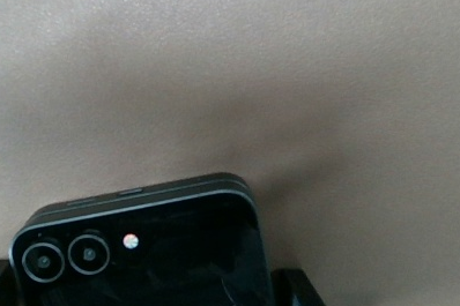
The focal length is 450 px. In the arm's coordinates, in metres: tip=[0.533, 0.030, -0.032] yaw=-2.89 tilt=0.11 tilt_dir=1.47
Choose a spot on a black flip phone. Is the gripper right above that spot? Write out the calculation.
Black flip phone: pixel (149, 285)
Where the gripper would land: (147, 274)
Gap right in the picture ≈ 0.005 m
Gap up in the picture ≈ 0.019 m, after correcting for the viewing angle (in raw pixels, the point is below the landing spot)
Picture right, in the arm's axes = (cos(yaw), sin(yaw)) = (cos(-2.89), sin(-2.89)) = (-0.969, -0.249)
Picture up, in the arm's axes = (-sin(yaw), cos(yaw)) = (0.249, -0.969)
Move = gap right · picture right + gap up · picture up = 0.005 · (-0.969, -0.249) + 0.019 · (0.249, -0.969) = (0.000, -0.020) m
Goal = tip + move = (0.533, 0.030) + (0.000, -0.020) = (0.533, 0.010) m
Length of the move = √(0.000² + (-0.020)²) = 0.02000 m
Lined up (within 0.02 m)? 0.02000 ≥ 0.02, so no
